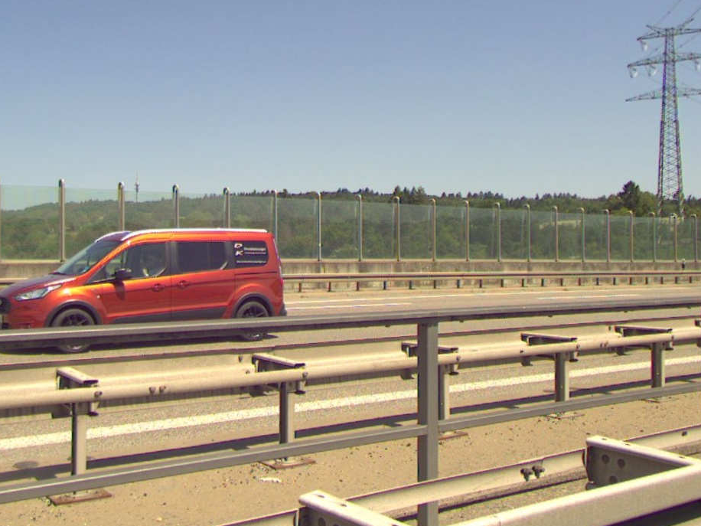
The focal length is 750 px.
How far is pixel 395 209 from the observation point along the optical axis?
103 ft

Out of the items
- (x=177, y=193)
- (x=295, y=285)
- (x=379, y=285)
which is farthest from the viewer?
(x=379, y=285)

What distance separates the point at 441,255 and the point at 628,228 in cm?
1356

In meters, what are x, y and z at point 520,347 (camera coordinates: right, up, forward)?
(1.24, -0.61, 5.95)

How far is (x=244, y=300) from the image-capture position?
40.9ft

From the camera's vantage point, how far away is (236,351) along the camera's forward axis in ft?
33.9

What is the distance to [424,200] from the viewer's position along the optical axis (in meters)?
32.8

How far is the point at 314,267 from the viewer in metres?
13.3

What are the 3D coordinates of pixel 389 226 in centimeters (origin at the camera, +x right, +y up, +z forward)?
(153, 146, 3168)

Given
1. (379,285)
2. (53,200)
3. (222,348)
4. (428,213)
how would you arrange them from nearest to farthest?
(222,348) → (53,200) → (379,285) → (428,213)

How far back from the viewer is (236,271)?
12.3 metres

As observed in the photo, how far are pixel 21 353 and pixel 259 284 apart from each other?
13.4 ft

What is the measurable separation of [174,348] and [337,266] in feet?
12.7

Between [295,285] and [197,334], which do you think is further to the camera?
[295,285]

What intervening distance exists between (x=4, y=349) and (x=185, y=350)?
102 inches

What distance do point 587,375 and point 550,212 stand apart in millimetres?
30388

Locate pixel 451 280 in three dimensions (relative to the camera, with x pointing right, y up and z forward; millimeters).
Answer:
(4044, -686, 32141)

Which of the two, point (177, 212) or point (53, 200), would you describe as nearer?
point (53, 200)

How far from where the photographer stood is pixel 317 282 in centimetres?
1339

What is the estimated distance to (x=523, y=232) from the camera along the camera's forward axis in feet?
120

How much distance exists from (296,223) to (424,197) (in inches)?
787

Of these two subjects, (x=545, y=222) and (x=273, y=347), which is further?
(x=545, y=222)

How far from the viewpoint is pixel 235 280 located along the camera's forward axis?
485 inches
